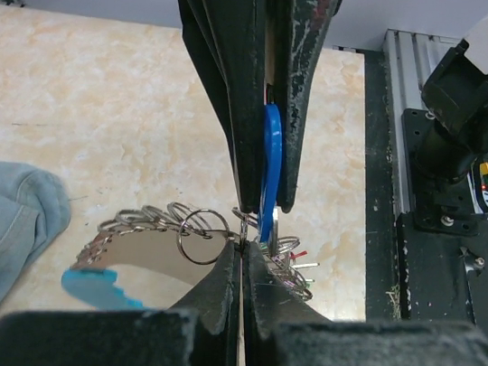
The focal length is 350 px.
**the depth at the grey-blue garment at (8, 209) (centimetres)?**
33.2

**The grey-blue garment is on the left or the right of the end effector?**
left

